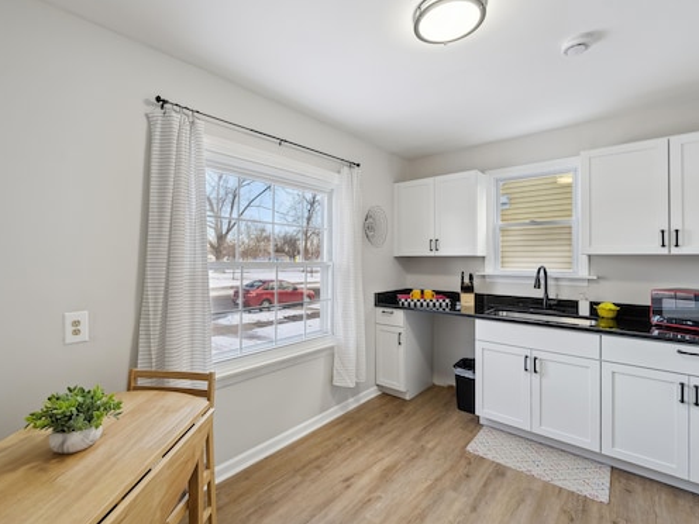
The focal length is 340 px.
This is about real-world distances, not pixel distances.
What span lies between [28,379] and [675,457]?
3.63 m

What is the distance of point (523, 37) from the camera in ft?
6.31

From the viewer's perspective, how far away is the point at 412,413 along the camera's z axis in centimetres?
322

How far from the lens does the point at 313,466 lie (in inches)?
92.2

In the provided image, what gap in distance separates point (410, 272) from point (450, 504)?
2.47 meters

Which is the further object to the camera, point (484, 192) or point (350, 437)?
point (484, 192)

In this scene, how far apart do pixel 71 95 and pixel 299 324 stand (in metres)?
2.10

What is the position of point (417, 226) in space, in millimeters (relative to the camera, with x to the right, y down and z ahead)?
(720, -390, 3772)

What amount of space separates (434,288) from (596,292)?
144 cm

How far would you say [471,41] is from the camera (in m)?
1.94

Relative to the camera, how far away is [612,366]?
246 cm

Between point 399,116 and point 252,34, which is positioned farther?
point 399,116

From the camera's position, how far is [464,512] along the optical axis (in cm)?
201

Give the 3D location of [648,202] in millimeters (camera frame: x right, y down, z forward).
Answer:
(2180, -439, 2704)

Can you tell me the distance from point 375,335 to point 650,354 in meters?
2.08

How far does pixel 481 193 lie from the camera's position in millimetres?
3488

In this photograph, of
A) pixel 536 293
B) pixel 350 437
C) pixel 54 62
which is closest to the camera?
pixel 54 62

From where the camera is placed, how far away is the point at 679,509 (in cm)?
213

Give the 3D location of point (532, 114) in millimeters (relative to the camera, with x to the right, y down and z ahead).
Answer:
(1484, -1216, 2950)

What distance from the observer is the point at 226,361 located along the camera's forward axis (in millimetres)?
2237

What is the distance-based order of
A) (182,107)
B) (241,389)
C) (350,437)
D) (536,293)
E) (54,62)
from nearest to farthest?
(54,62)
(182,107)
(241,389)
(350,437)
(536,293)

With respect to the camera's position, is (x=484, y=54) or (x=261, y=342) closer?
(x=484, y=54)

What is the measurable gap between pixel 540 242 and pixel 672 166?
41.8 inches
